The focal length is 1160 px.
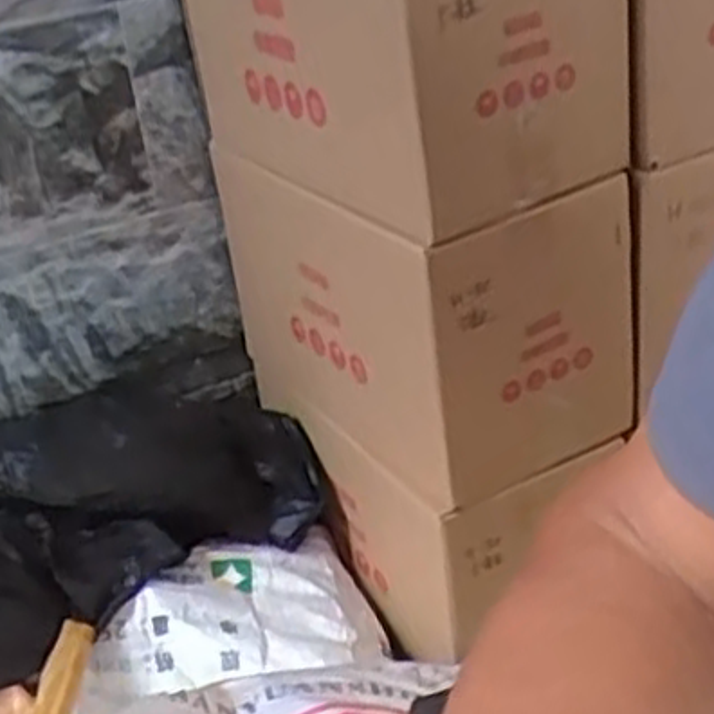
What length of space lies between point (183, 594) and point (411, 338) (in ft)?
1.04

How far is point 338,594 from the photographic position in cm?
112.9

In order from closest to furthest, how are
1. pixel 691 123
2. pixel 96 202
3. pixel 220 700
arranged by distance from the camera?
pixel 220 700, pixel 691 123, pixel 96 202

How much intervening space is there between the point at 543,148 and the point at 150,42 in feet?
1.69

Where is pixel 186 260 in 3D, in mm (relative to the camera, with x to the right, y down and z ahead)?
(-186, -105, 1264)

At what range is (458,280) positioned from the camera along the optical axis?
2.886 feet

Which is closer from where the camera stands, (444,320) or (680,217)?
(444,320)

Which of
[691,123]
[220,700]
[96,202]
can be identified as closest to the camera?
[220,700]

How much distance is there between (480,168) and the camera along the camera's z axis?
2.831 ft

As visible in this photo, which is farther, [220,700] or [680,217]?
[680,217]

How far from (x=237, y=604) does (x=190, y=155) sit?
49.0cm

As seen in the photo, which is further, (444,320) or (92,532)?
(92,532)

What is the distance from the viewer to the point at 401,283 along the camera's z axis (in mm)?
1030

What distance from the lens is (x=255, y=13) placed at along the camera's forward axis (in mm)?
1033

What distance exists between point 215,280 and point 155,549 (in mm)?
340

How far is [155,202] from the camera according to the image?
1236mm

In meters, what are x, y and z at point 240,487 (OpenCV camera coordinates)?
(-0.116, 0.130, 1.145)

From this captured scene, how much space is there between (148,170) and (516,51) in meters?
0.50

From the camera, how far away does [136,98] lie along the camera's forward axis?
1.21 metres

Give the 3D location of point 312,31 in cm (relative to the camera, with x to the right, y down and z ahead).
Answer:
(-3.4, -24.9, 89.1)

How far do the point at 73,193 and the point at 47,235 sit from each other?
0.05 meters

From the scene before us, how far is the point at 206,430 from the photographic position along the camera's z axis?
3.823ft

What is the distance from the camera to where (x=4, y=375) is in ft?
3.74
